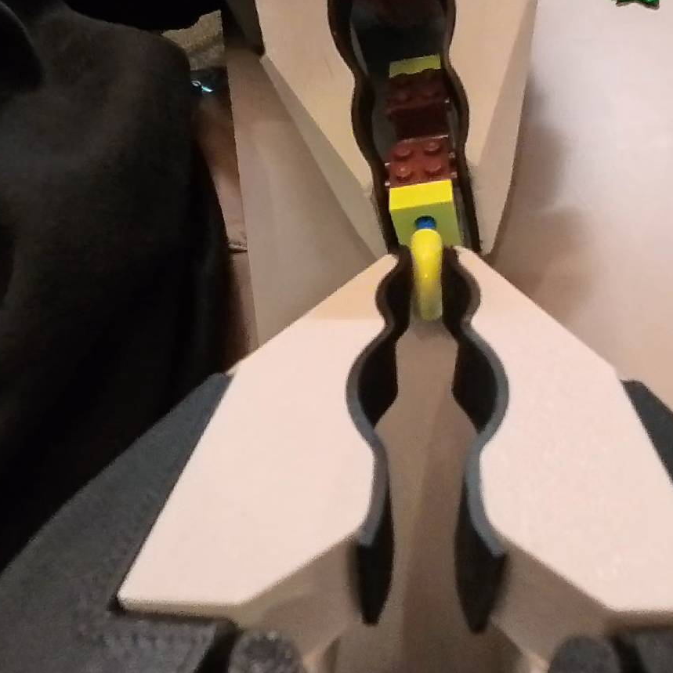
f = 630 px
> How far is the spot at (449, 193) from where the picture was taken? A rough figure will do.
The spot at (449, 193) lies at roughly 15 centimetres from the camera.
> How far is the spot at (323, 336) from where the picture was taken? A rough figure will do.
The spot at (323, 336) lies at roughly 10 centimetres from the camera.
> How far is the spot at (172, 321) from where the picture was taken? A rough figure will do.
The spot at (172, 321) lies at roughly 23 centimetres from the camera.
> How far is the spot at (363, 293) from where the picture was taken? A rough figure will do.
The spot at (363, 293) lies at roughly 11 centimetres from the camera.
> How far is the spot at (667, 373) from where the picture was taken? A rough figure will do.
The spot at (667, 373) lies at roughly 15 centimetres from the camera.
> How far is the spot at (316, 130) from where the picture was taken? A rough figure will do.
The spot at (316, 130) lies at roughly 16 centimetres from the camera.
